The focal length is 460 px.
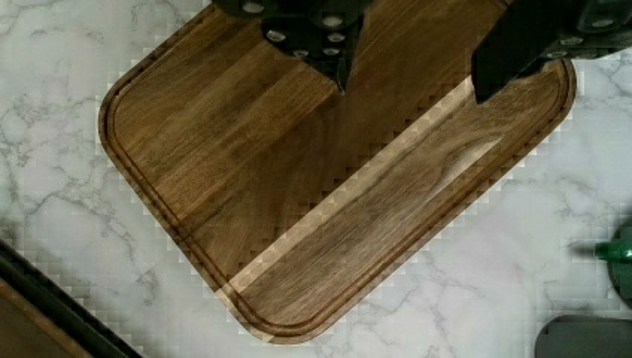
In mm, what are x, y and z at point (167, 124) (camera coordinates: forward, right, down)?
(441, -149, -48)

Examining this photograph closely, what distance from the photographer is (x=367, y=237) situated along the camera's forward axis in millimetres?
415

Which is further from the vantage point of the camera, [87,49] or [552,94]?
[87,49]

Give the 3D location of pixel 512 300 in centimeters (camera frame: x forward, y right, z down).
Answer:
(41.5, 17.0, 11.3)

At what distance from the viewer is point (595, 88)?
43.9 cm

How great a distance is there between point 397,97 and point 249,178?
15.8 cm

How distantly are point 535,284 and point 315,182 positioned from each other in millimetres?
219

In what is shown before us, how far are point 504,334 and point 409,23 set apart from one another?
0.300 m

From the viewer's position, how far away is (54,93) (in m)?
0.459

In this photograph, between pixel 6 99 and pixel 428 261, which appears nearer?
pixel 428 261

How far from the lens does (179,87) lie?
446 millimetres

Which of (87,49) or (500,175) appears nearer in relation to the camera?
(500,175)

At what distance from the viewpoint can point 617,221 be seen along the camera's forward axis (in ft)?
1.384

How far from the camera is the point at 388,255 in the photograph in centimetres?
41.3

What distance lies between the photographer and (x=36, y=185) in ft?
1.468

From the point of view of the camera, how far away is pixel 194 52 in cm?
45.1

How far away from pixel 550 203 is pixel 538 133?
0.215 ft

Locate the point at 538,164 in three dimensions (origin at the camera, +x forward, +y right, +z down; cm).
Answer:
(43.1, 20.1, -0.9)

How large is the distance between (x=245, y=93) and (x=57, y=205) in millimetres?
211

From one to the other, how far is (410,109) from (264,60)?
14.8 cm

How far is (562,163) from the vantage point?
0.430 meters
